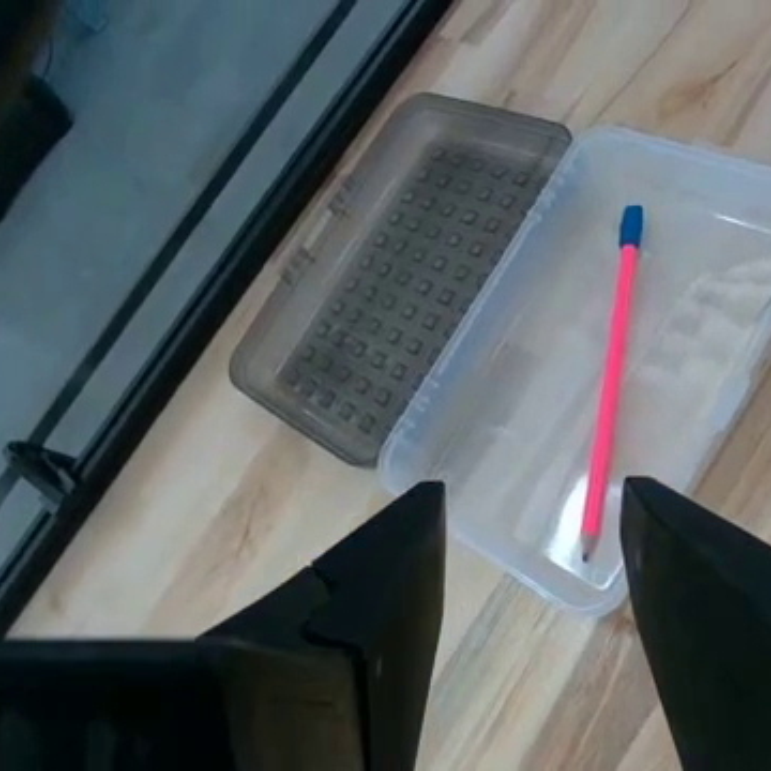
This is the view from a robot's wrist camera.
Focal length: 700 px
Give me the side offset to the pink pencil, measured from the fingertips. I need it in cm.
right 7.1

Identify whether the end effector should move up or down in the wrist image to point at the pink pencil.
up

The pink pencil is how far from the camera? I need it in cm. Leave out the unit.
35.8

